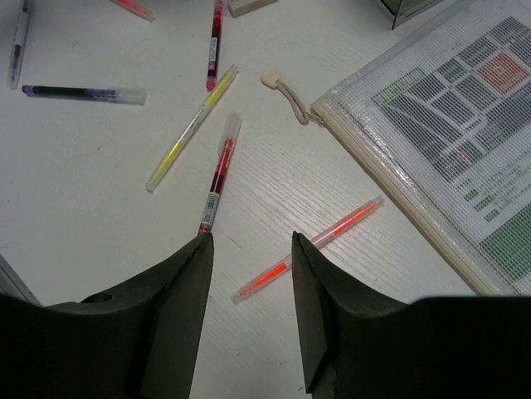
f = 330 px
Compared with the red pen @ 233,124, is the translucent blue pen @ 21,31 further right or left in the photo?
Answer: Left.
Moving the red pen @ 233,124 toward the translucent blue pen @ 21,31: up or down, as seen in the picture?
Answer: Up.
